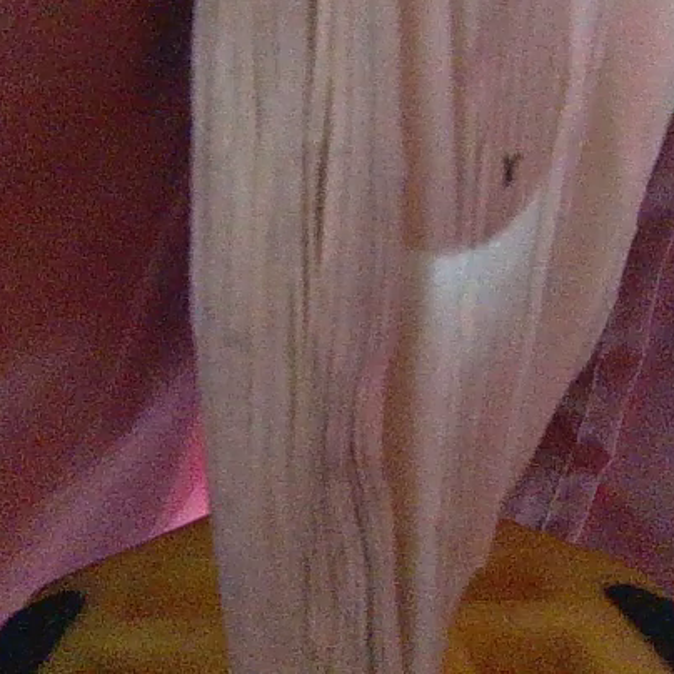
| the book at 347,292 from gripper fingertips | 2.0 inches |
